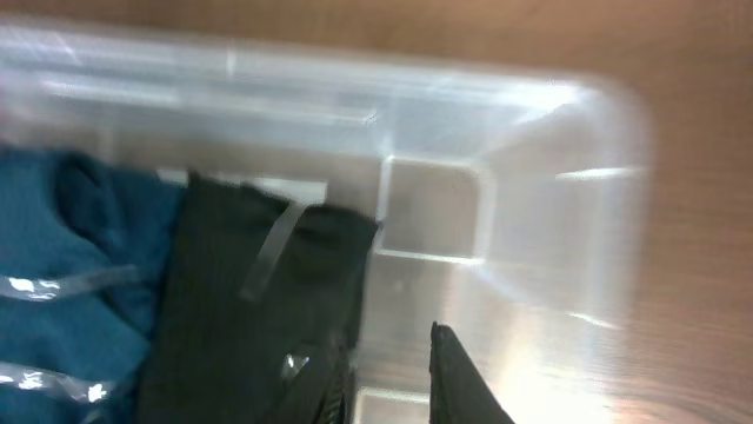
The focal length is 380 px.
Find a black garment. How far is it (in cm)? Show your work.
Pixel: (231, 330)
Endpoints: (165, 298), (356, 342)
Size in the image = √((356 - 165)² + (342 - 298)²) = 196 px
Real size ≈ 11.4 cm
Depth = focal length × real size / size in the image = 380 × 11.4 / 196 = 22.1 cm
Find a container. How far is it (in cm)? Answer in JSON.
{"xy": [490, 157], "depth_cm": 27.2}
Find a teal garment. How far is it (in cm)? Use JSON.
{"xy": [87, 212], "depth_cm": 19.3}
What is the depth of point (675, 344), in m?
0.27
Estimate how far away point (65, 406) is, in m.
0.22
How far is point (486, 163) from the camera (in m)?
0.27
